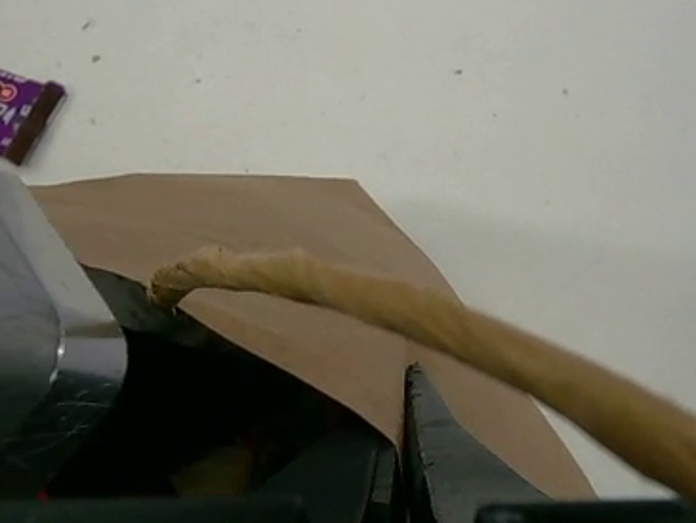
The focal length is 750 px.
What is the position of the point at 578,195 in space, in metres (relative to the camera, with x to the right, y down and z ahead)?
(0.153, -0.044, 0.489)

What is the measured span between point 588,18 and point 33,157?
0.392 meters

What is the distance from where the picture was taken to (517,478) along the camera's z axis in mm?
84

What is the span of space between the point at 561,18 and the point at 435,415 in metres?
0.486

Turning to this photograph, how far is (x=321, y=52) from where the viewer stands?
1.709ft

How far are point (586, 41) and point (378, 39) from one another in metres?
0.149

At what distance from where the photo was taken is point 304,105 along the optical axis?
508 mm

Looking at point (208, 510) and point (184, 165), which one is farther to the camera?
point (184, 165)

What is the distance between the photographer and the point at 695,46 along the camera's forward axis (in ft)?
1.725

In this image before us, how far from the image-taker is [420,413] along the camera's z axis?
0.112 metres

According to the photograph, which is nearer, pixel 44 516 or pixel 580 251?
pixel 44 516

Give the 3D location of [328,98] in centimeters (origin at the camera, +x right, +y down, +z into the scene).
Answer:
(-1.2, -11.0, 51.0)

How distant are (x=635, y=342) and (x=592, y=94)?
0.176m

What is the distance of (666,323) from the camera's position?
462 mm

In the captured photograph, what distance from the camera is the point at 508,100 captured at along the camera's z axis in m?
0.511

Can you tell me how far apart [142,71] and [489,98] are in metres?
0.235

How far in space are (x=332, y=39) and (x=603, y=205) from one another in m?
0.217

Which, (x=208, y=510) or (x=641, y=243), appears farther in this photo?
(x=641, y=243)

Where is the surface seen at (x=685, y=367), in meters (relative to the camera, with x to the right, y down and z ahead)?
(0.212, 0.066, 0.453)

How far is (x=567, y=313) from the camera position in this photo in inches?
18.24

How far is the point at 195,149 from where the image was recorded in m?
0.497
